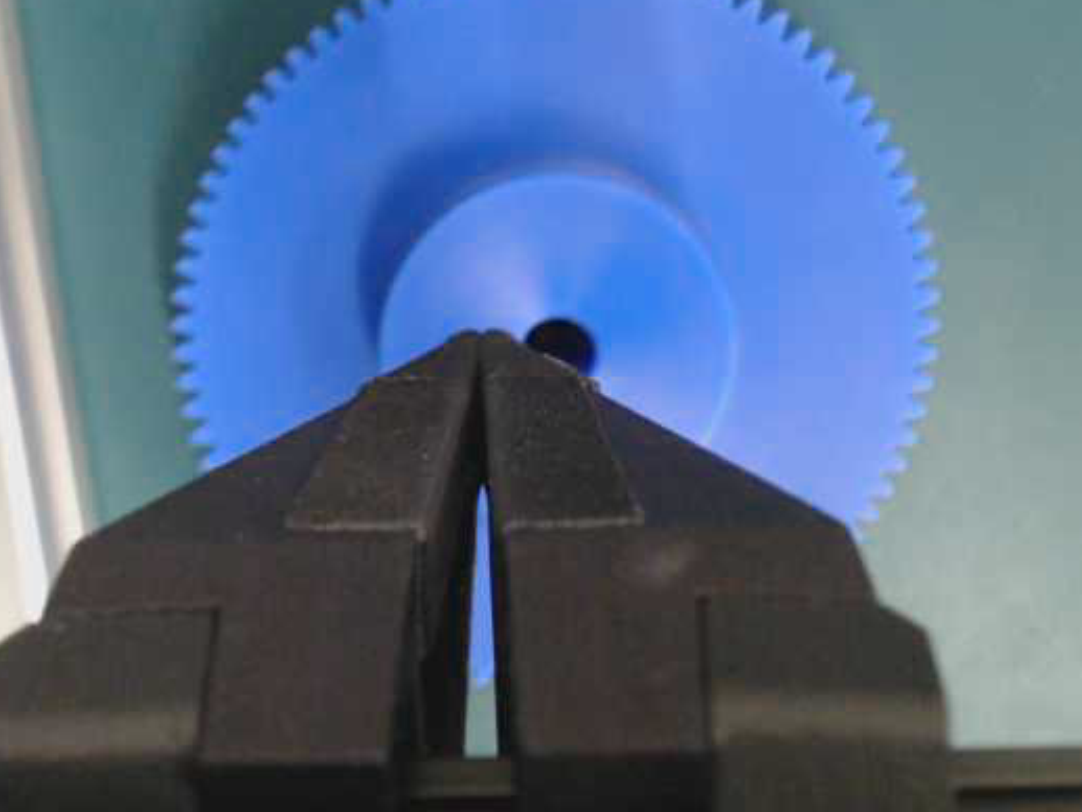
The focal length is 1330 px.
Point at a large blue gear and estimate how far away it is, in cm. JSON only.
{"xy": [712, 122], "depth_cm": 22.0}
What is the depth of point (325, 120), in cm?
21.9
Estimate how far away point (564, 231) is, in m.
0.214
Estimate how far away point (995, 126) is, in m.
0.231
